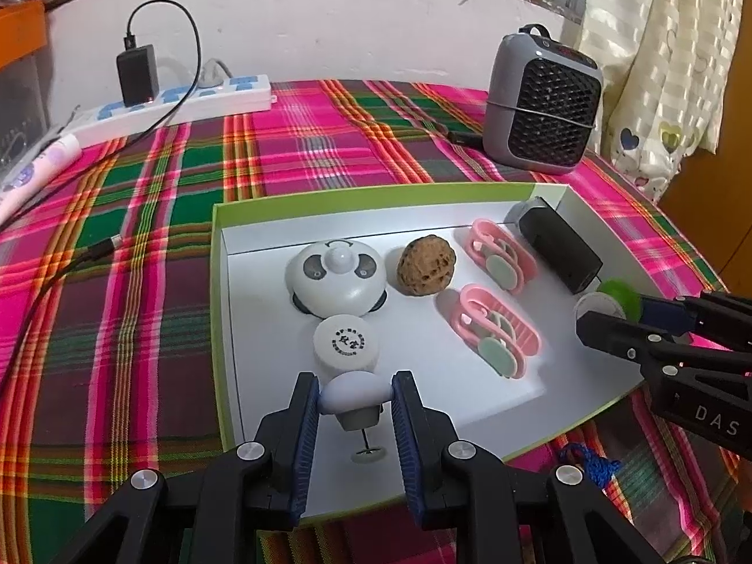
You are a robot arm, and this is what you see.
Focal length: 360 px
**Question:** If the walnut at (427, 265) slides right in the image, does the sideways gap between it and the power strip at (225, 99) get smaller?
**Answer:** No.

**Question:** A curtain is raised over the photo from its bottom edge. Which of the power strip at (225, 99) or the panda-faced gadget at (334, 275) gets covered first?
**Answer:** The panda-faced gadget.

**Question:** Which way, right or left, is the wrong direction to pan the camera to centre the power strip at (225, 99)?
**Answer:** Right.

